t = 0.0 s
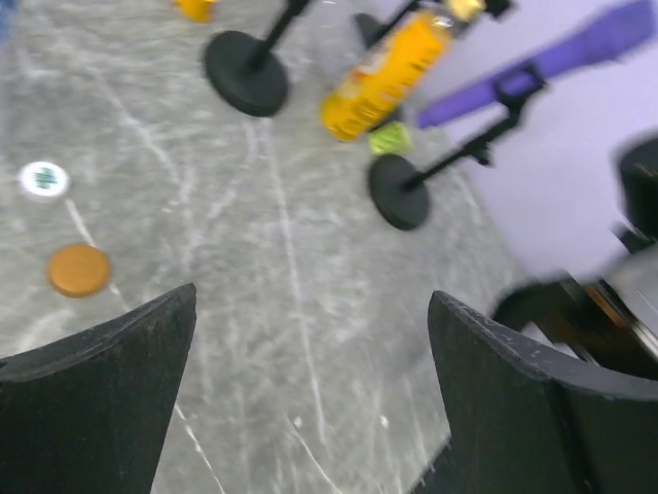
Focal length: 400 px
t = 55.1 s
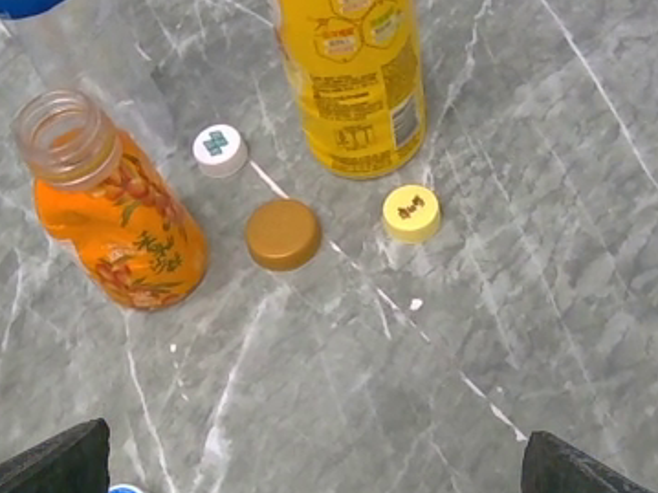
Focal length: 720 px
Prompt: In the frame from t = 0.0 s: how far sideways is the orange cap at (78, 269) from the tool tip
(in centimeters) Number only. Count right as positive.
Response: -17.9

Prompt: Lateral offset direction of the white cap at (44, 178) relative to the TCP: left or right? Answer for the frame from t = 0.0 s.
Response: left

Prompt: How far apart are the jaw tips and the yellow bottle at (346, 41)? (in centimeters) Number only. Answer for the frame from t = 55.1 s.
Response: 23.0

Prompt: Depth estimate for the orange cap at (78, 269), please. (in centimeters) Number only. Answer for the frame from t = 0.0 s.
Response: 29.4

